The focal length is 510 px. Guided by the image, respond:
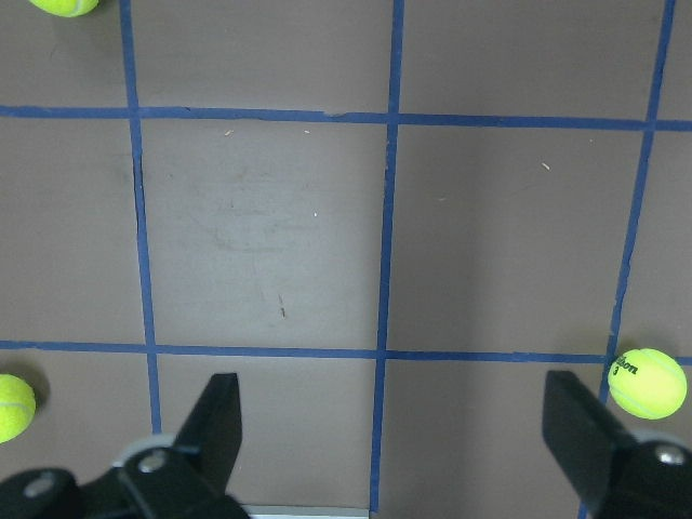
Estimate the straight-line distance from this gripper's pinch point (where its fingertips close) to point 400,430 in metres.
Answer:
0.424

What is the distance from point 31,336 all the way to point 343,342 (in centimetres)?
32.5

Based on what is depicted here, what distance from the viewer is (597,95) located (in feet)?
1.526

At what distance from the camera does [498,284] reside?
1.678 ft

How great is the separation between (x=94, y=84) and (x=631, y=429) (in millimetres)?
652

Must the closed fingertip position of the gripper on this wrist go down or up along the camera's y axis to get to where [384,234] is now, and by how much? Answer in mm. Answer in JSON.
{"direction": "up", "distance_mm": 62}

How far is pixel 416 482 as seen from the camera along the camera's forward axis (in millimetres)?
571

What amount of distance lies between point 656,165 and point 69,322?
0.604 m

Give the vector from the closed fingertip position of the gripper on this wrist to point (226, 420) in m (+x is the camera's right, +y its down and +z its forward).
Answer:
(-0.045, 0.003, -0.029)

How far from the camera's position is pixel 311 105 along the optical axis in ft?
1.533

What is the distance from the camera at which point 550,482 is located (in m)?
0.571

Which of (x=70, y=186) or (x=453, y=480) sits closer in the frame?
(x=70, y=186)

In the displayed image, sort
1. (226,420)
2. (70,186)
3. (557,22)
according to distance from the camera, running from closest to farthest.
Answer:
(226,420) < (557,22) < (70,186)

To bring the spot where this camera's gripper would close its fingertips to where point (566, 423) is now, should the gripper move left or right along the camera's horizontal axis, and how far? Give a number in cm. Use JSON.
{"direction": "right", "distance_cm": 4.2}

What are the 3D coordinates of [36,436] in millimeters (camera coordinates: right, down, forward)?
(-351, 197, 555)

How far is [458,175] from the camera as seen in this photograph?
1.587 ft

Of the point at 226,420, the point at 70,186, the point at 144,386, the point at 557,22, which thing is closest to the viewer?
the point at 226,420

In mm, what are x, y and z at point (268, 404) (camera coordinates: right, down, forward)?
(-93, 159, 545)

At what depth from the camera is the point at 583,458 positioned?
0.387ft

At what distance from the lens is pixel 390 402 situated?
54.5cm

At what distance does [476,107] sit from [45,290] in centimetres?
46.2

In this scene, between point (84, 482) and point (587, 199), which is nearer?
point (587, 199)

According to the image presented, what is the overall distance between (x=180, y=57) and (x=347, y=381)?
0.356 m

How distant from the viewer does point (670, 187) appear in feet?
1.597

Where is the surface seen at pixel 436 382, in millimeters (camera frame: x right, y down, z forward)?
(87, 133, 539)

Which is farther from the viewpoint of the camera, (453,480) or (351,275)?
(453,480)

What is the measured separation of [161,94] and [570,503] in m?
0.617
